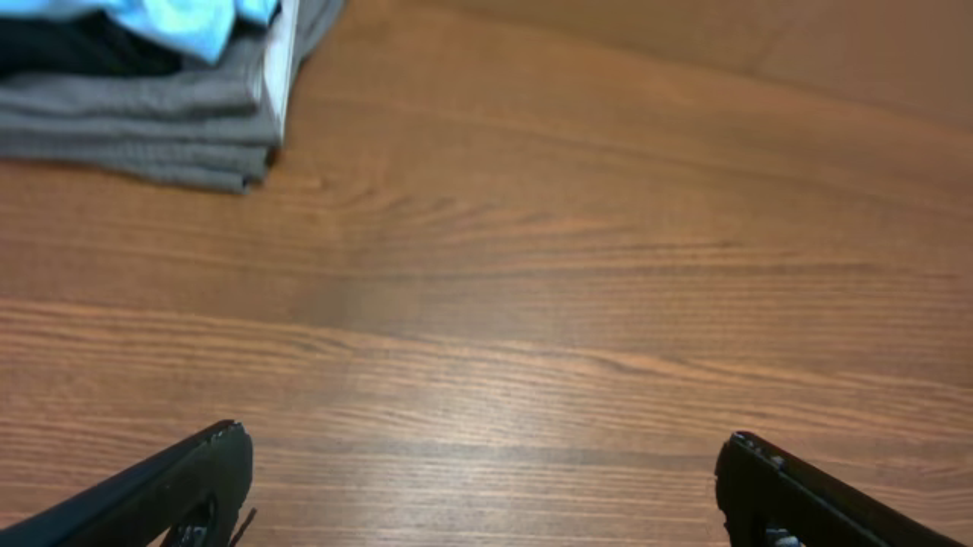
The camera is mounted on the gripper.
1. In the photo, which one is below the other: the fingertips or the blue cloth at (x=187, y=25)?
the fingertips
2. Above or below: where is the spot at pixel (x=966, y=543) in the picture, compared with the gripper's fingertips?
below
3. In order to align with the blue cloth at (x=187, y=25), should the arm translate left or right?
left
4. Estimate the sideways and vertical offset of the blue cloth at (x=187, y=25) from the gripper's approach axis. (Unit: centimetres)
left: 18.3; up: 7.8
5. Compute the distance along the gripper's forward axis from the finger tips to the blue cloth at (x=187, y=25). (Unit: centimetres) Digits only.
26.3
